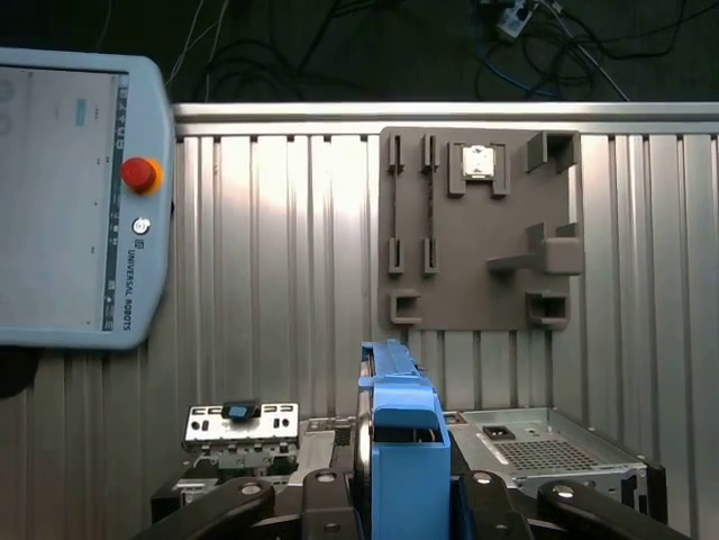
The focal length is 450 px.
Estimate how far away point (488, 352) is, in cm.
47.9
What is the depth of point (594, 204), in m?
0.49
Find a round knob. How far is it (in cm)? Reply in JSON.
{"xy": [138, 173], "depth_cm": 42.1}
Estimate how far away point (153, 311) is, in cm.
44.3
